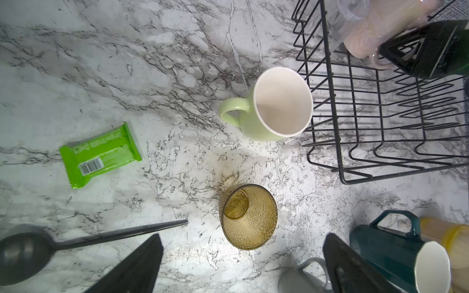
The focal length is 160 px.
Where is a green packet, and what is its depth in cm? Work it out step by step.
Pixel: (108, 151)
Endpoints: (92, 138), (106, 171)
Apparent size = sqrt((106 - 92)^2 + (171 - 138)^2) = 36 px
Real size: about 4.4 cm
Distance from the camera = focal length * real size / apparent size = 160 * 4.4 / 36 = 19.6 cm
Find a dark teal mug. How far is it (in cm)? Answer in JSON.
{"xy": [412, 260], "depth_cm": 23.5}
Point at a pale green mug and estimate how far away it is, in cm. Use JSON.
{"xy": [290, 99], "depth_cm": 23.5}
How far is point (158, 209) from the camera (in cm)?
24.1
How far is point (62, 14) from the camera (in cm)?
22.5
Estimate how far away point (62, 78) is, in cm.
21.9
